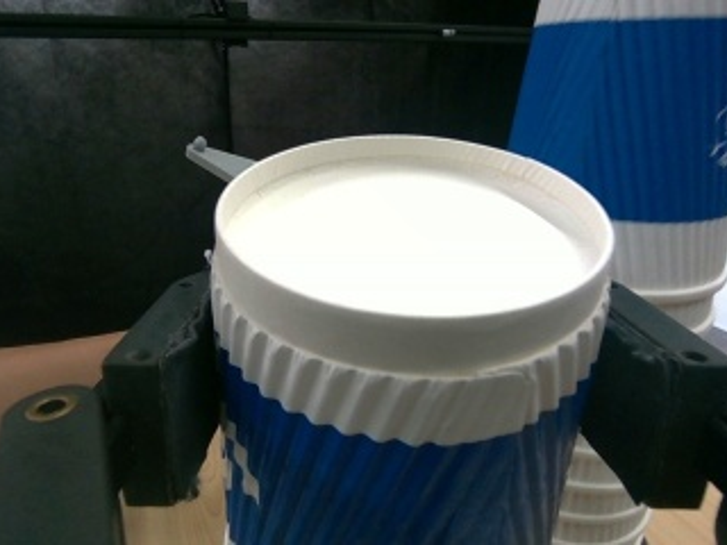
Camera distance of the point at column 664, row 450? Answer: 7.1 cm
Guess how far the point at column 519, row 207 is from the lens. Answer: 8.2 cm
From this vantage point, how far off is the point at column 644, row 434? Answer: 7.3 cm
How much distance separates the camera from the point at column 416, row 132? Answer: 136.8 cm
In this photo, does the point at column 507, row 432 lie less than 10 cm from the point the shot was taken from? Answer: Yes
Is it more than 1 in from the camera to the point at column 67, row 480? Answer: Yes
